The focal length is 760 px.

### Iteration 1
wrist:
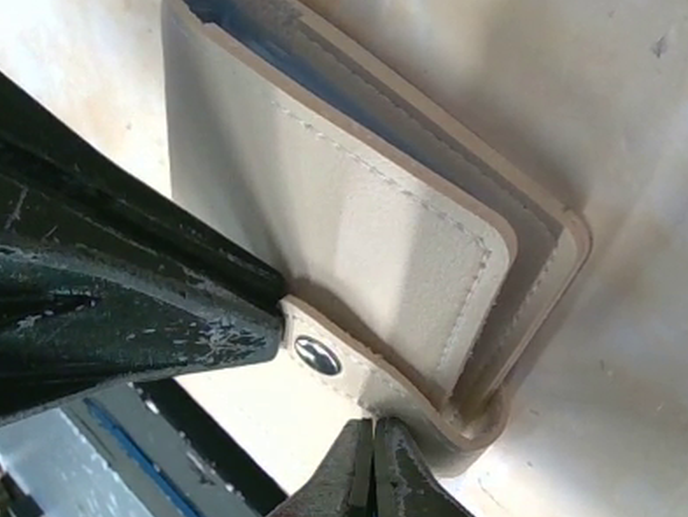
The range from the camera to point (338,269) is 12.6cm.
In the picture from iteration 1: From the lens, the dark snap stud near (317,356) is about 14.1cm away.

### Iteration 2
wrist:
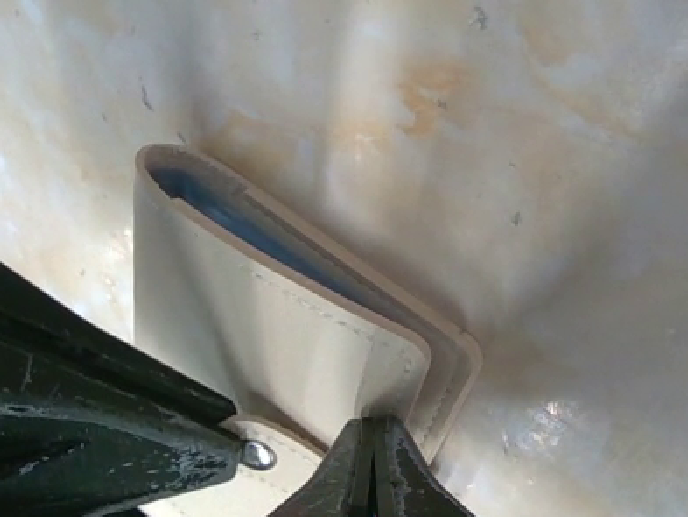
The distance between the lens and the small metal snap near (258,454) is 16.6cm.

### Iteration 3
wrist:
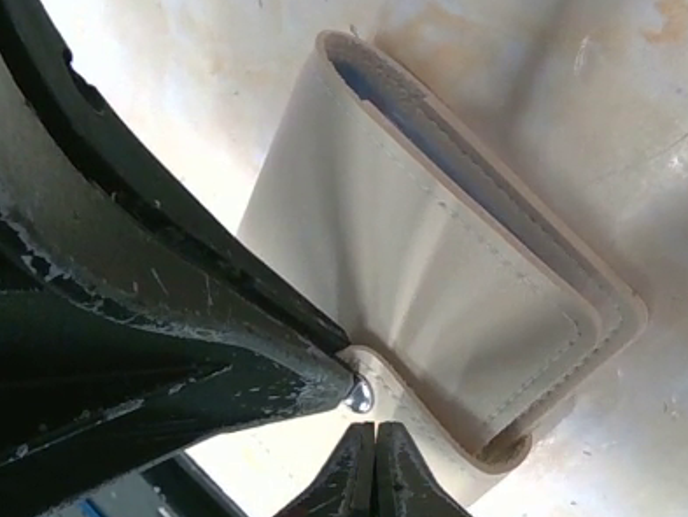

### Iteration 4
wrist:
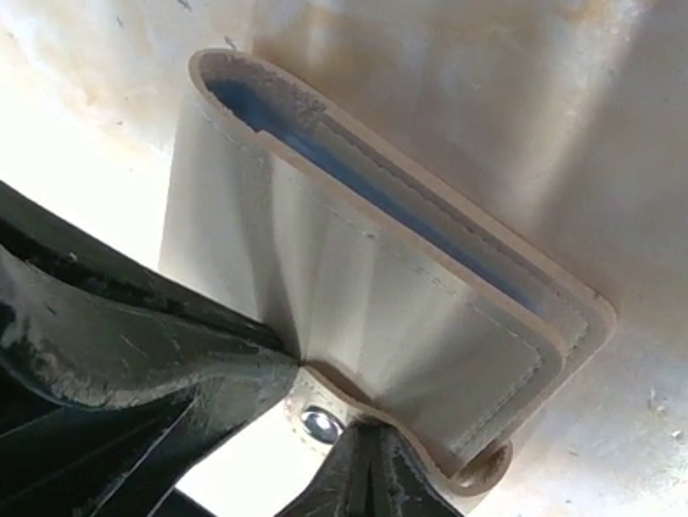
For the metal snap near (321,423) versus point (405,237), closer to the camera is point (405,237).
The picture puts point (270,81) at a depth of 12.6cm.
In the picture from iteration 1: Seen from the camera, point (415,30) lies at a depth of 11.2cm.
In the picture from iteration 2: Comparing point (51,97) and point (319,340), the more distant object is point (51,97).
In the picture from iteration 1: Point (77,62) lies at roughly 20.3cm from the camera.
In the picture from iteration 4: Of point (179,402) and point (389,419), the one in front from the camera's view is point (179,402).
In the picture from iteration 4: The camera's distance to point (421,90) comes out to 11.5cm.
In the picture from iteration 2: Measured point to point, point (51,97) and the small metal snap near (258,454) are 9.9cm apart.
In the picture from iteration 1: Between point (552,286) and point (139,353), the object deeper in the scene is point (139,353).
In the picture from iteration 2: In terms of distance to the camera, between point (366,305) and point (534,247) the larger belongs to point (366,305).
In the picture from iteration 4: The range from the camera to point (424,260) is 11.5cm.
